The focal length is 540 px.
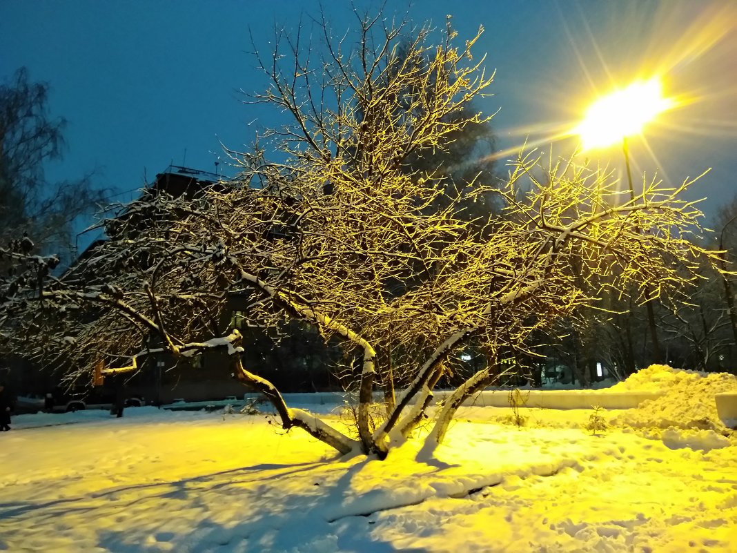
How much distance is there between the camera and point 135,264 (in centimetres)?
819

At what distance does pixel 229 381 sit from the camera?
31.0 metres

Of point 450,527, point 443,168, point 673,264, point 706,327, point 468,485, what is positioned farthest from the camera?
point 706,327

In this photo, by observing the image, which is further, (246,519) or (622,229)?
(622,229)

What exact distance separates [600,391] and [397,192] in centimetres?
884

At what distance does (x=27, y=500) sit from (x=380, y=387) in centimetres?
540

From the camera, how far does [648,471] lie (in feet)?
24.6

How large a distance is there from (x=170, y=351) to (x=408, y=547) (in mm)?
3874

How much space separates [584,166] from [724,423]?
6.16 metres

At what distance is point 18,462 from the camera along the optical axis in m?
9.60

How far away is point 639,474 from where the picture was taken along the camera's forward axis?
728cm

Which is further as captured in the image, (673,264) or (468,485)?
(673,264)

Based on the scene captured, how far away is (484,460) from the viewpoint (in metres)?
7.90

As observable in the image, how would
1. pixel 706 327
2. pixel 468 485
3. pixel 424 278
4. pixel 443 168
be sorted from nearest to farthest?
pixel 468 485 < pixel 424 278 < pixel 443 168 < pixel 706 327

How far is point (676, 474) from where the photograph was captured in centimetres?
723

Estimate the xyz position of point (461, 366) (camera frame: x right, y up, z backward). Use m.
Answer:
(1.88, -1.83, -10.88)

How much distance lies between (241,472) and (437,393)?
12.5 m

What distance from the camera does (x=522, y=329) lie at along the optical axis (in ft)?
29.7

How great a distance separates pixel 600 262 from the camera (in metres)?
8.40

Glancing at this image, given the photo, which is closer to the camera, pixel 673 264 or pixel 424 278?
pixel 673 264

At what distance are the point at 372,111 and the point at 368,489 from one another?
6391 millimetres

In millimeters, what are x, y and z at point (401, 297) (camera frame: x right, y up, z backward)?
(511, -323, -8367)

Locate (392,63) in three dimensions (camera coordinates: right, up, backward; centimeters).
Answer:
(48, 414, -1041)
